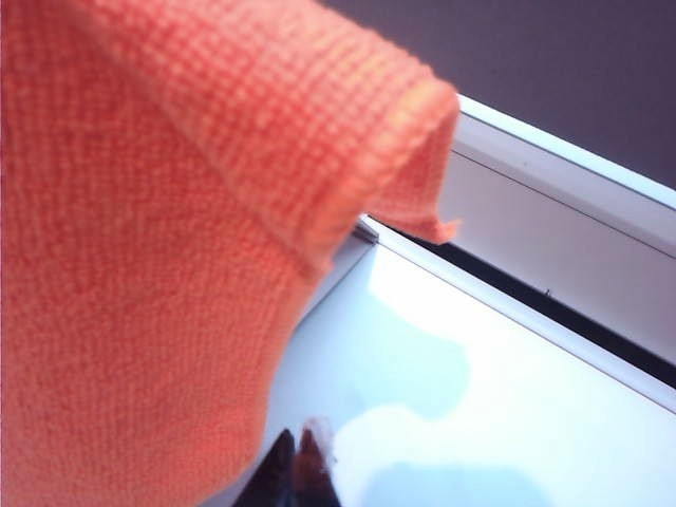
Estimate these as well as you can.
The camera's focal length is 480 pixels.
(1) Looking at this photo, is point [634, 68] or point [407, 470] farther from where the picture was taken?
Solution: Point [634, 68].
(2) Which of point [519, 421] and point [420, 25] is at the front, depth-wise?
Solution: Point [519, 421].
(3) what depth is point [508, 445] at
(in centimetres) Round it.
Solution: Approx. 24cm.
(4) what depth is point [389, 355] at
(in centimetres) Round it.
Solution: Approx. 26cm.
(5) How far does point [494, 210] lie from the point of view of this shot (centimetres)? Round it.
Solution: Approx. 33cm.
